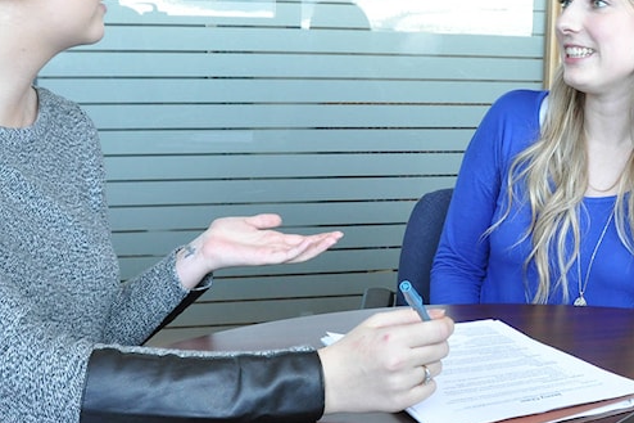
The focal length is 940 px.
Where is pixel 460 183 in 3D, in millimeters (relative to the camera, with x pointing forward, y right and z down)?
(2135, 329, -65)

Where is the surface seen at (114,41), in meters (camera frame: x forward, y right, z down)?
(2.89, -0.60, -0.51)

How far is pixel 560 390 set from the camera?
112 cm

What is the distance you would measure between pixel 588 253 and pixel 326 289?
1373 millimetres

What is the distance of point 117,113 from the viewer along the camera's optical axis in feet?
9.52

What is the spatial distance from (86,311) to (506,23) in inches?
85.6

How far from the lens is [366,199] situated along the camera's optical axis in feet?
10.2

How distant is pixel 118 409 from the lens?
1.01 meters

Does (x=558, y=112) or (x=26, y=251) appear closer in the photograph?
(x=26, y=251)

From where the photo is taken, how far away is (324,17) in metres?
3.01

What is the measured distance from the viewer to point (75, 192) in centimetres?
151

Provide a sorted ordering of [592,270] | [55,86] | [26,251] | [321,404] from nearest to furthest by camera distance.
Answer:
[321,404]
[26,251]
[592,270]
[55,86]

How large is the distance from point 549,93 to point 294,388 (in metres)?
1.35

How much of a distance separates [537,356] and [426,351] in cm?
31

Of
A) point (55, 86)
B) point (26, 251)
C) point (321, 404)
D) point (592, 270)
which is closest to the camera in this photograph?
point (321, 404)

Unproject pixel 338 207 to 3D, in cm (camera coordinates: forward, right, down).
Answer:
(310, 7, -1)

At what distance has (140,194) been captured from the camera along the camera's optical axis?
296 cm

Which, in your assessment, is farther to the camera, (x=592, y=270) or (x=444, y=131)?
(x=444, y=131)

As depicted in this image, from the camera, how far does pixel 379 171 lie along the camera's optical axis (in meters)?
3.12

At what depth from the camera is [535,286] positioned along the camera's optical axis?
1922 millimetres

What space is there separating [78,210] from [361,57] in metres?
1.76

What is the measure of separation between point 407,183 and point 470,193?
41.5 inches

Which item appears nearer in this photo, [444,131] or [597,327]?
[597,327]
